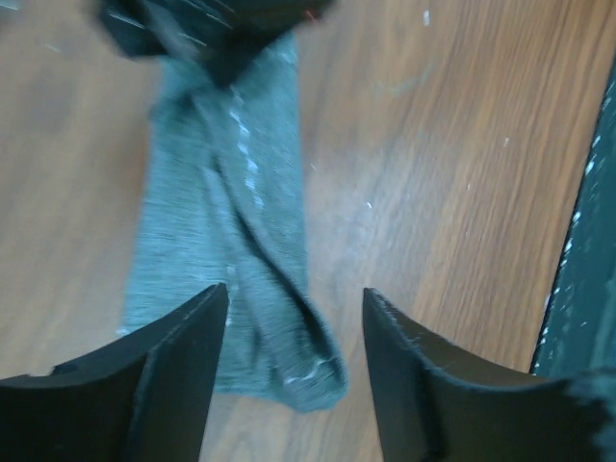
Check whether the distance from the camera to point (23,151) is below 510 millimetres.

Yes

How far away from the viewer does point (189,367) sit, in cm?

10.5

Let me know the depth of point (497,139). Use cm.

27.9

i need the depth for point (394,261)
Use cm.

25.8

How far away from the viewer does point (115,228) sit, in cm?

22.9

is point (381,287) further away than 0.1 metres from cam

Yes

